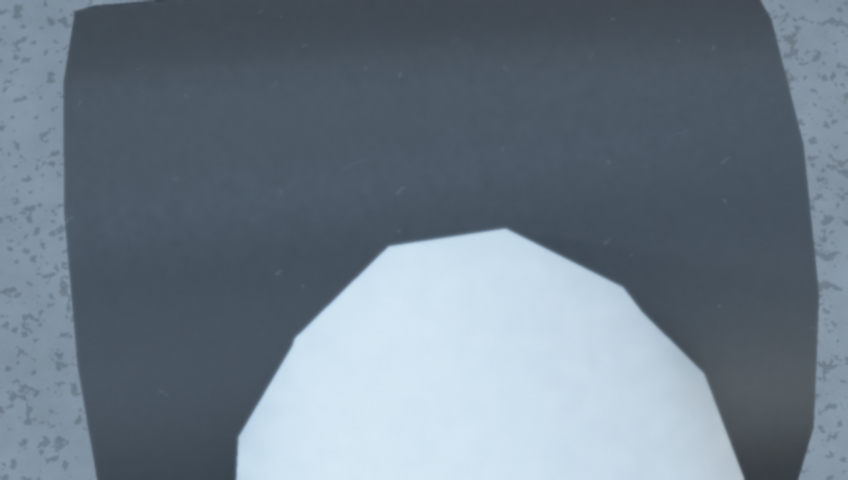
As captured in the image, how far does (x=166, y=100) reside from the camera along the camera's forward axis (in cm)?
25.9

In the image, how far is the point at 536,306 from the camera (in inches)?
9.51

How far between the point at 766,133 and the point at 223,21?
0.308ft

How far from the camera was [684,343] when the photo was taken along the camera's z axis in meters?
0.256

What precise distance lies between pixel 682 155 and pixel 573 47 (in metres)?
0.027

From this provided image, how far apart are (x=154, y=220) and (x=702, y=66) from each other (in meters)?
0.093

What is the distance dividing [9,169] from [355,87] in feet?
1.987

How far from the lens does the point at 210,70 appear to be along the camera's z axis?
10.29 inches

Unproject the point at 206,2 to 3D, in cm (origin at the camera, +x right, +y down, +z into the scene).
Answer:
(-3.8, -4.2, 28.0)

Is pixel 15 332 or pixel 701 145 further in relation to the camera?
pixel 15 332

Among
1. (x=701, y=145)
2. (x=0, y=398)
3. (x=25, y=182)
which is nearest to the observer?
(x=701, y=145)

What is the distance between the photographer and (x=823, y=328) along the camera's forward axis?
31.03 inches

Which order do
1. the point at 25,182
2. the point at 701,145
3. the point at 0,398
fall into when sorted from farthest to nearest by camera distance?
the point at 25,182 > the point at 0,398 > the point at 701,145

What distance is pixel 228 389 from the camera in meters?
0.252

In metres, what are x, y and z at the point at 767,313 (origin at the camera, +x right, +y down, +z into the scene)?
(0.055, 0.012, 0.255)

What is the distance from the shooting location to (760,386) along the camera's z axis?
0.855 ft

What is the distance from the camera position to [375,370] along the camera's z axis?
23.8 cm

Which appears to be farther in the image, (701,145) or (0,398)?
(0,398)

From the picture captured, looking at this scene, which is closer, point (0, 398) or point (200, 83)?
point (200, 83)

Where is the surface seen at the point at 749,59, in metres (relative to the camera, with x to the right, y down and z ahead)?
(0.054, -0.030, 0.263)

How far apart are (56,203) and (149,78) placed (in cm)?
57.8

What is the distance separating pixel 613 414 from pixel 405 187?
0.050m

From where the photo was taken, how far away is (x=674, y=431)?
0.765 feet
